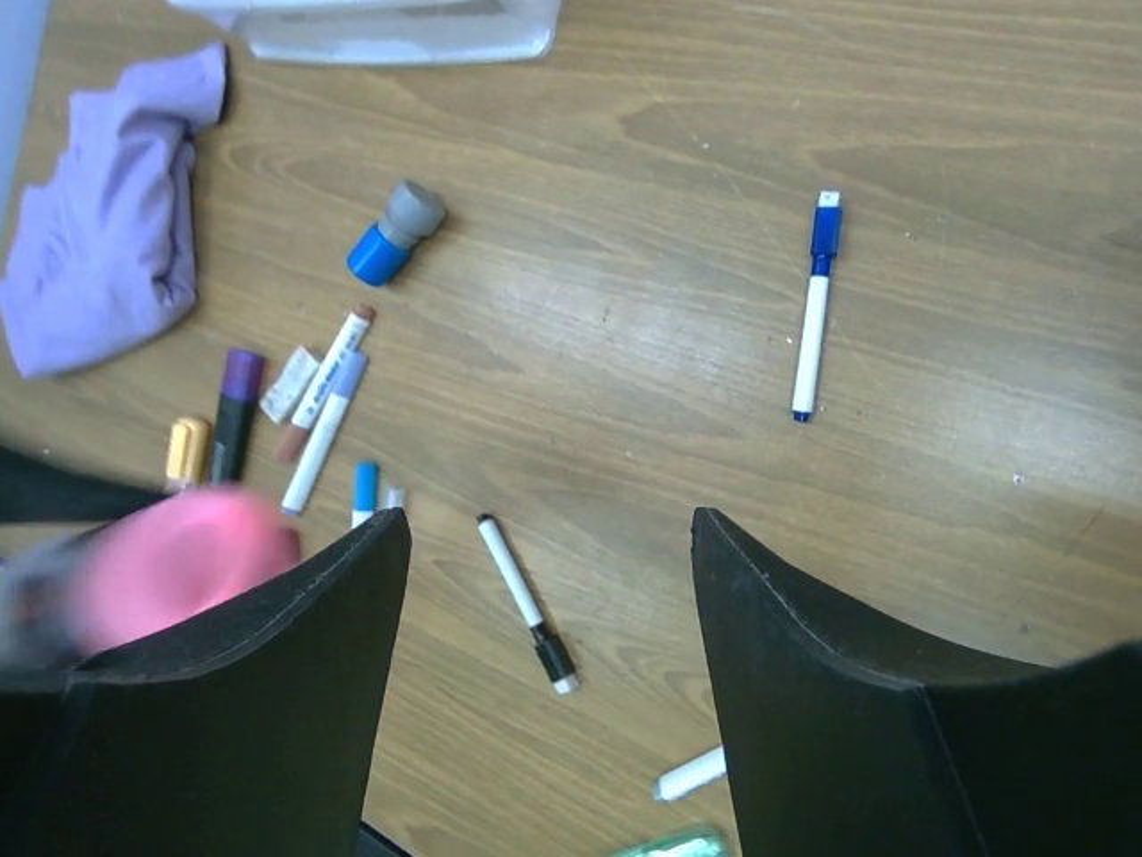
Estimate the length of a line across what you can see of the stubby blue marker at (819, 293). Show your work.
True size ~ 11.2 cm
Opposite edges: (804, 422), (831, 192)
Size in the image = sqrt((831 - 804)**2 + (422 - 192)**2) = 232 px
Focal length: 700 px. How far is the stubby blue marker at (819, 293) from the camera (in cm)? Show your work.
Depth = focal length * true size / size in the image = 700 * 11.2 / 232 = 33.8 cm
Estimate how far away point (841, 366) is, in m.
0.34
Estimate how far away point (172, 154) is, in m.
0.49
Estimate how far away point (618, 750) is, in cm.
38.9
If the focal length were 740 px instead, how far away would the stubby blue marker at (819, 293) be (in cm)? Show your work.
Depth = focal length * true size / size in the image = 740 * 11.2 / 232 = 35.7 cm
